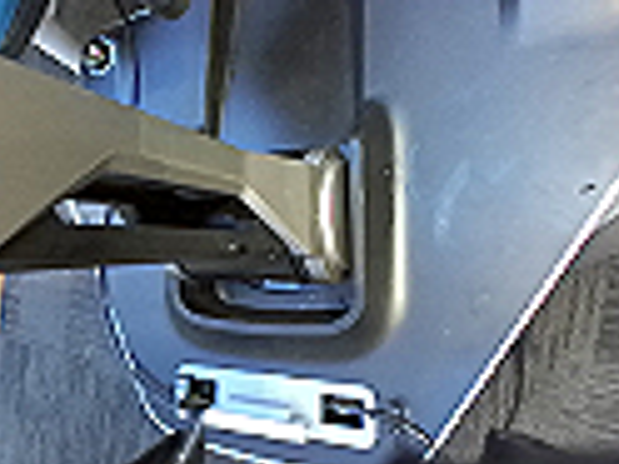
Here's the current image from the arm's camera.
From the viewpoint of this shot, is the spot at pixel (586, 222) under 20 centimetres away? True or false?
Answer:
false
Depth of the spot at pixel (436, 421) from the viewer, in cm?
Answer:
38.8 centimetres
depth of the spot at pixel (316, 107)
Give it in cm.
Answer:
49.8 centimetres
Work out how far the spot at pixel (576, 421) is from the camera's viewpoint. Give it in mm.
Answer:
641 millimetres
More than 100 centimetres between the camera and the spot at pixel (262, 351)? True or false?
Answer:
false
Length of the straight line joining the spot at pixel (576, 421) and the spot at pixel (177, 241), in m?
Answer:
0.653 metres
